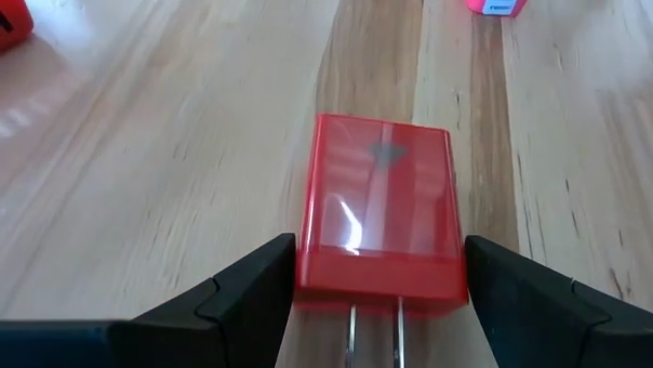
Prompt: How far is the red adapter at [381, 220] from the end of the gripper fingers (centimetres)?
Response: ~1.8 centimetres.

